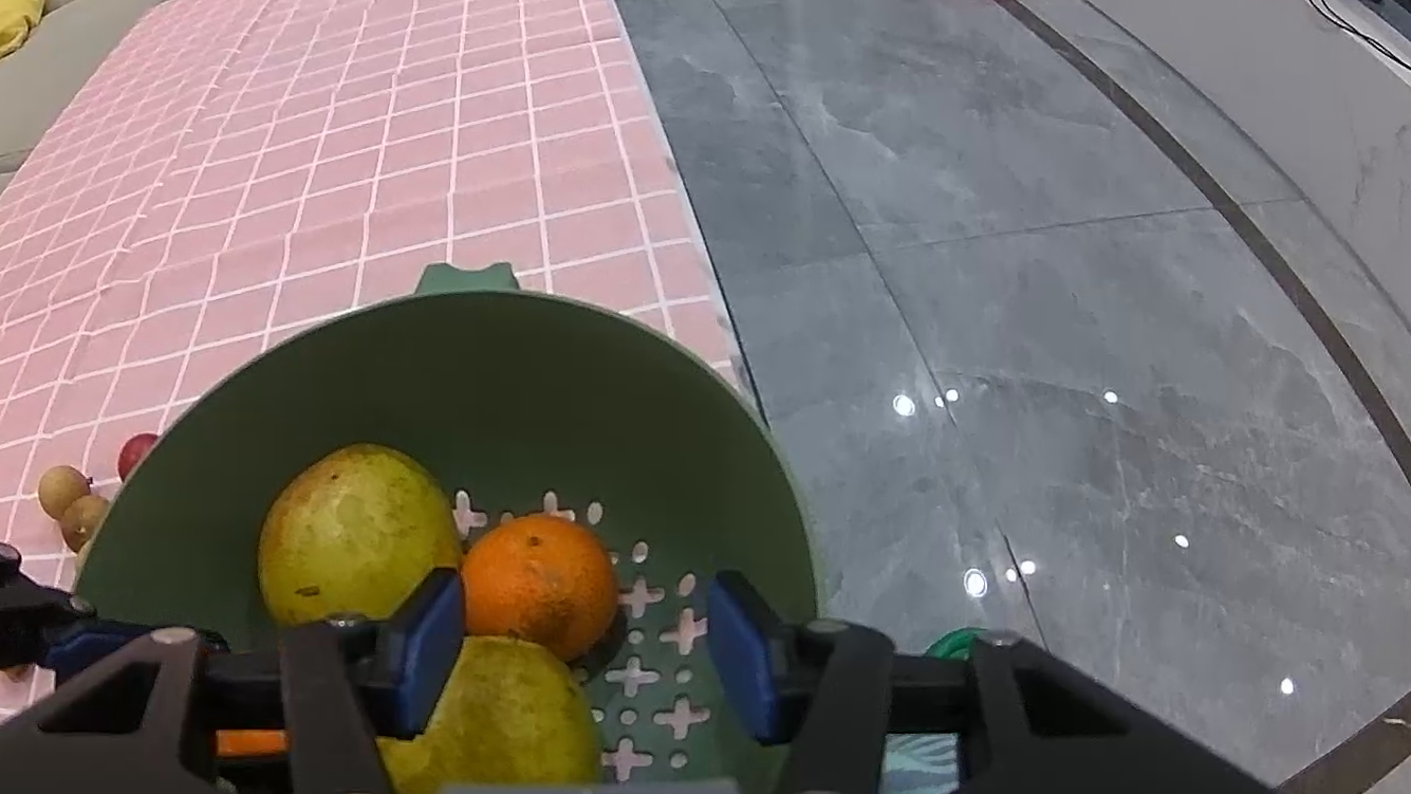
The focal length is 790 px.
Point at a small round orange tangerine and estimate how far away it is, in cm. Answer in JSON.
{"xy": [537, 577], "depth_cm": 21.5}
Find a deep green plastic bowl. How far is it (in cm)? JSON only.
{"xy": [532, 401], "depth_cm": 24.5}
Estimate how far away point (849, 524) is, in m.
0.723
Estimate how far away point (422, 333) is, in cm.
23.6
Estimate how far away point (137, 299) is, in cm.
41.0
